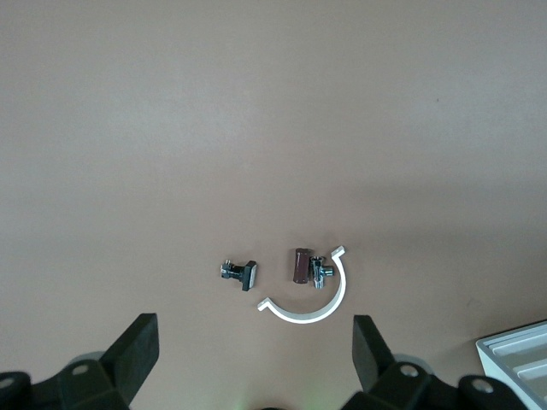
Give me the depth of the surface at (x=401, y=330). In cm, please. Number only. 64.3
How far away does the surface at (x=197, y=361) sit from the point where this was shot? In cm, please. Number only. 67.6
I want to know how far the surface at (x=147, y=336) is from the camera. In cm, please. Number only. 13.8
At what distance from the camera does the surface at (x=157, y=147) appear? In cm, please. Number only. 60.1
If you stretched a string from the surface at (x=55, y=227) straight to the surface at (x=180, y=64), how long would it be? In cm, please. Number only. 39.6
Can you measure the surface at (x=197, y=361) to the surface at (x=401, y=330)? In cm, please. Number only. 41.5
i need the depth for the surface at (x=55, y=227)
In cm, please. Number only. 63.8
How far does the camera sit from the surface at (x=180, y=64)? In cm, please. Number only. 57.3
